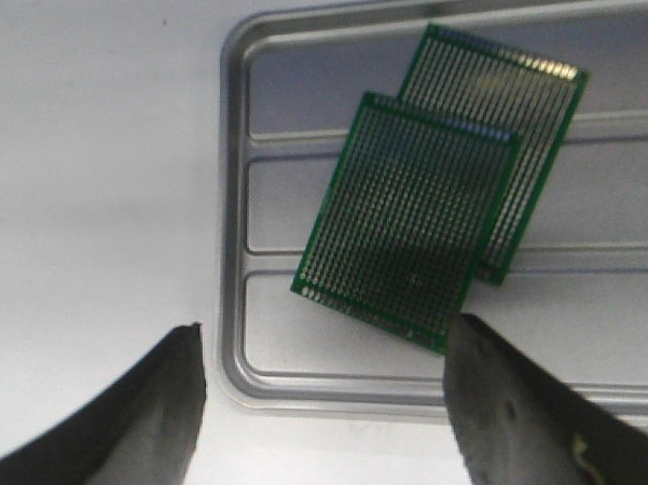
### Sighting down the gripper, is the silver tray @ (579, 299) within 5 centimeters of that line? Write 1 for yes and 0 for no.
0

### What's the along-axis gap between the gripper tips and the silver tray? Measure in centimeters.
5.7 centimeters.

